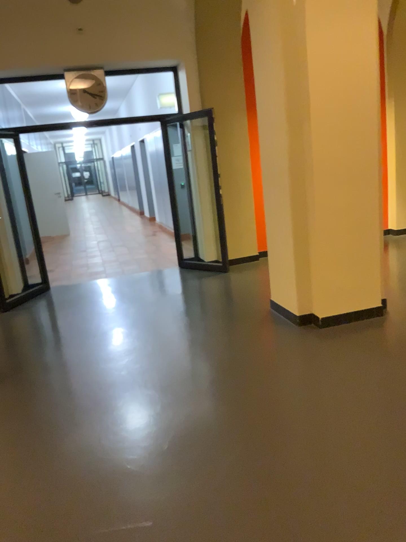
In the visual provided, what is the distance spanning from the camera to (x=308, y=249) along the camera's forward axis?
11.7 feet

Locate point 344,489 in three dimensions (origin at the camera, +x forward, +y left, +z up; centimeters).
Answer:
(191, -60, -94)

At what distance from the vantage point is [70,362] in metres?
3.55

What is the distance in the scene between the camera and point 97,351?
3.69 m

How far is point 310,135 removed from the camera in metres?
3.31

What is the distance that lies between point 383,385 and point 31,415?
2157 millimetres

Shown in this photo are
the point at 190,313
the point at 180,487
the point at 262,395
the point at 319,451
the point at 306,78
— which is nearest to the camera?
the point at 180,487

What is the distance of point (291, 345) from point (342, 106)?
5.91ft

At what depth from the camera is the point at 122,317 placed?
174 inches

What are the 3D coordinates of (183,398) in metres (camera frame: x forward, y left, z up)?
(2.80, 0.11, -0.82)

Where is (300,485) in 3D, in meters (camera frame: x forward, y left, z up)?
(1.96, -0.43, -0.95)

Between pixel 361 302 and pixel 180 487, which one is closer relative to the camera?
pixel 180 487

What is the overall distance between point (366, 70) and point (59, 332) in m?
3.38

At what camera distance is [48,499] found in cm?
205

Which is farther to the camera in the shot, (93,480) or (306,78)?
(306,78)

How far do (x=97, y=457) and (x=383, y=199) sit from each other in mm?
2780

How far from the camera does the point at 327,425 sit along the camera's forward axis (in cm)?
236

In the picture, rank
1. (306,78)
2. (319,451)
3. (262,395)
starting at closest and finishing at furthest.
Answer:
(319,451) → (262,395) → (306,78)

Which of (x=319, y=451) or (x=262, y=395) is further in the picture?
(x=262, y=395)

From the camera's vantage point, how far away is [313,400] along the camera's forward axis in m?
2.61

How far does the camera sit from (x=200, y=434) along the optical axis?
2.41 m

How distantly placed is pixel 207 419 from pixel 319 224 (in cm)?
173

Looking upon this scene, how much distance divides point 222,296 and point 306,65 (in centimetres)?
240
